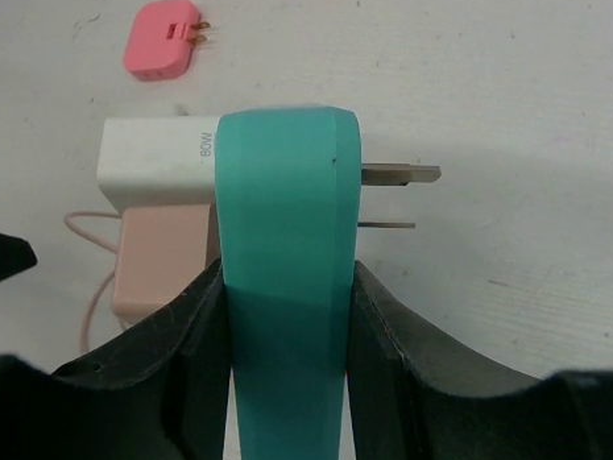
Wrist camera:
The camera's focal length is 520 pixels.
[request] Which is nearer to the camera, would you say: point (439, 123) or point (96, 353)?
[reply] Point (96, 353)
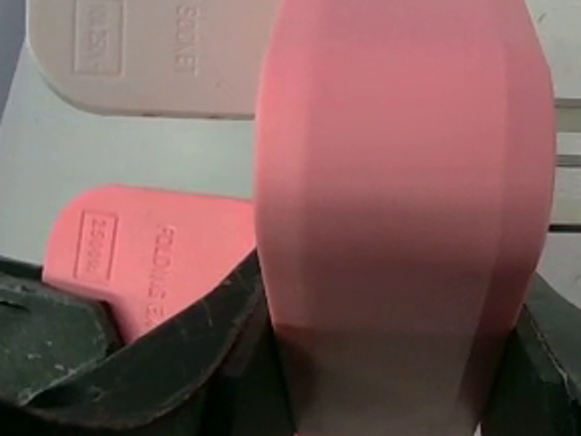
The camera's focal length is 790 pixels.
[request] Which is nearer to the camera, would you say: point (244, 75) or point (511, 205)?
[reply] Point (511, 205)
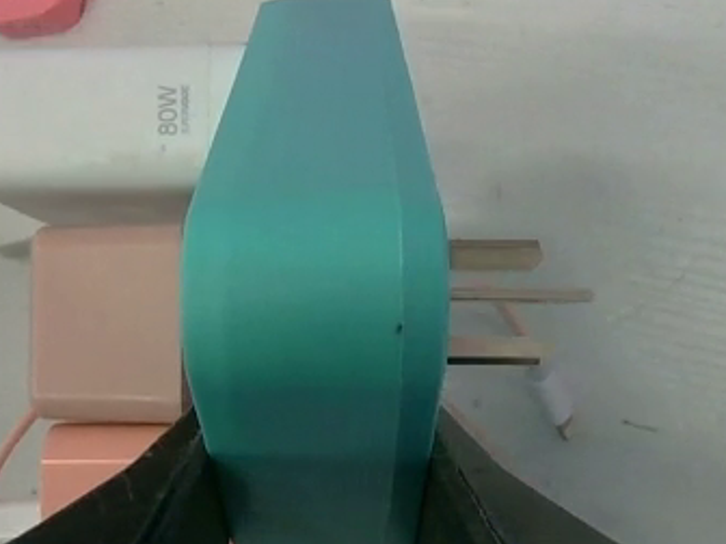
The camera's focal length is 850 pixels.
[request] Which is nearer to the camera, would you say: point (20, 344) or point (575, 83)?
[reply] Point (575, 83)
